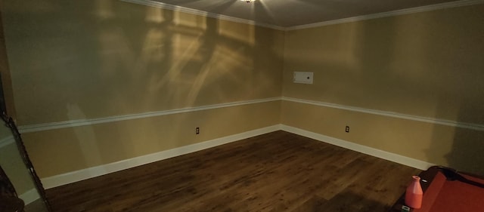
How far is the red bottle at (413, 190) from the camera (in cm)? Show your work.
Edge pixels: (416, 175), (412, 208)
Real size ≈ 18.1 cm
Apparent size = √((416 − 412)² + (208 − 175)²) = 33 px
Focal length ≈ 230 px
Depth = focal length × real size ÷ apparent size = 230 × 18.1 ÷ 33 = 126.2 cm
